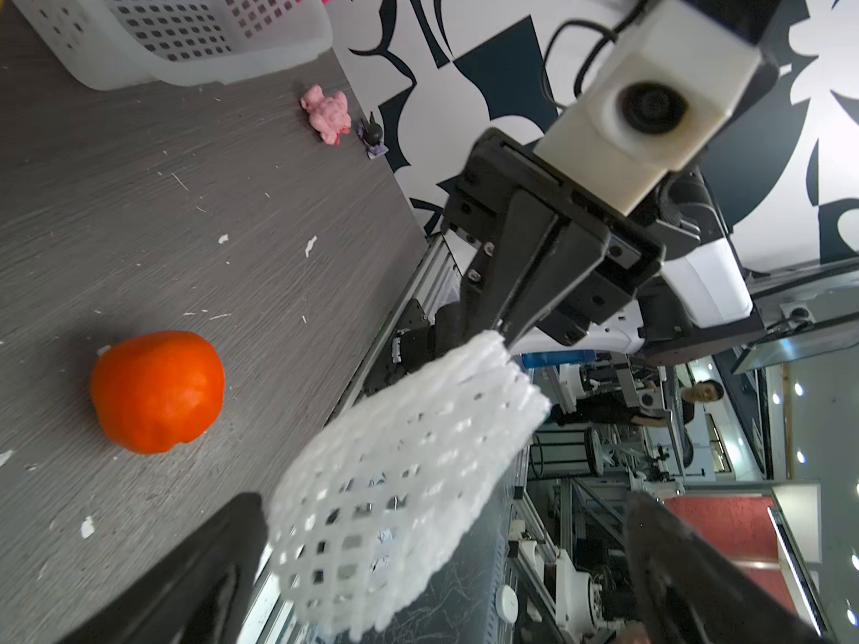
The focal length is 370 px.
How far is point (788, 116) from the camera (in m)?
0.529
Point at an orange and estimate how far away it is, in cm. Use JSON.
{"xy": [160, 374], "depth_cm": 22.9}
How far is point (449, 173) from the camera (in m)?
0.719
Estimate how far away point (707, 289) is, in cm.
36.7
